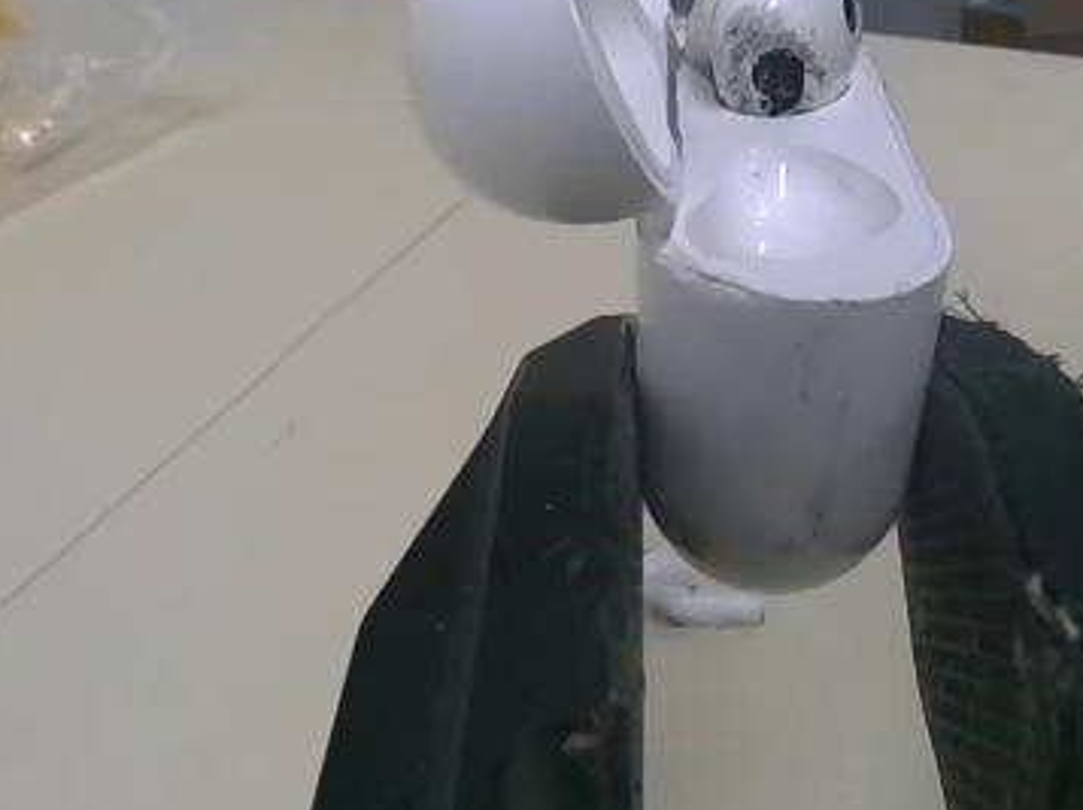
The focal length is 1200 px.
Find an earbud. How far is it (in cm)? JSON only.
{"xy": [778, 16], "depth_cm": 8.4}
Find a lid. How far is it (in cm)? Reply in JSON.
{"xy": [541, 19], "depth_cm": 7.1}
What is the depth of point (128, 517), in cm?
28.9
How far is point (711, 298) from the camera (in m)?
0.074
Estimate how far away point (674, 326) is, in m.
0.077
